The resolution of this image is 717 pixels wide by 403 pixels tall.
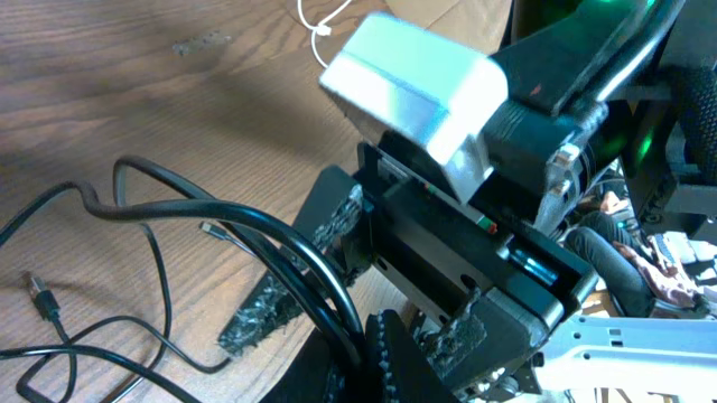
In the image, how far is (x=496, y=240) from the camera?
122 millimetres

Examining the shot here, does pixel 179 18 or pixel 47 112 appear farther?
pixel 179 18

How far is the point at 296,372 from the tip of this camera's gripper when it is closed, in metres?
0.035

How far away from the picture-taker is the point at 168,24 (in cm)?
39.1

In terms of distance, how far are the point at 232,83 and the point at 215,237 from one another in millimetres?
190

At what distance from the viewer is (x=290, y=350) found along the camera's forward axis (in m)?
0.359

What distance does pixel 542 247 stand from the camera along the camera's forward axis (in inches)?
4.69

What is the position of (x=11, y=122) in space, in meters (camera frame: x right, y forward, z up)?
(-0.260, 0.268, 0.059)

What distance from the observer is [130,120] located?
328 millimetres

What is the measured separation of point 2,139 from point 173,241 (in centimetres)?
13.6

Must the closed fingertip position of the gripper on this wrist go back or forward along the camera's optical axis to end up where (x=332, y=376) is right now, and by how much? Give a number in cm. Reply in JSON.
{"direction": "back", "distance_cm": 3.0}

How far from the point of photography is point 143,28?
369 mm

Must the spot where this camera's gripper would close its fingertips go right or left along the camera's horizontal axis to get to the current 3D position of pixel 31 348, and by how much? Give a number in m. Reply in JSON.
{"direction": "left", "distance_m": 0.214}

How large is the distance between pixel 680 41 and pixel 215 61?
0.418m

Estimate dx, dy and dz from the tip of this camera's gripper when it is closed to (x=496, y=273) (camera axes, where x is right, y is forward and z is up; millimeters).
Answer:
(44, 20, 11)

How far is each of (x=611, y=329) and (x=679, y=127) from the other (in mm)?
247

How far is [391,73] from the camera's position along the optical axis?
8.5 centimetres

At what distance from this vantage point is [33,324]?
24.0cm

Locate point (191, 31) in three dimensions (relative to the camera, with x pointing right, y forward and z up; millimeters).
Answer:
(-192, 408, 192)

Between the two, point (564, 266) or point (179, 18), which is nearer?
point (564, 266)

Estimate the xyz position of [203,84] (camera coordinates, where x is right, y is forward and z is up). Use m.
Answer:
(-0.173, 0.396, 0.129)

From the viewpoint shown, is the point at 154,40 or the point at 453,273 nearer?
the point at 453,273

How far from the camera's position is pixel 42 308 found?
0.245 meters

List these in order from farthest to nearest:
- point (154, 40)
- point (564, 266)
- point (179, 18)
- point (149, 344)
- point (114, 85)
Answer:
point (179, 18)
point (154, 40)
point (114, 85)
point (149, 344)
point (564, 266)

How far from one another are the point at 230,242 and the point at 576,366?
33.7 centimetres

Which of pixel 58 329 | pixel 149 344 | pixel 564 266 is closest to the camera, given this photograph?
pixel 564 266
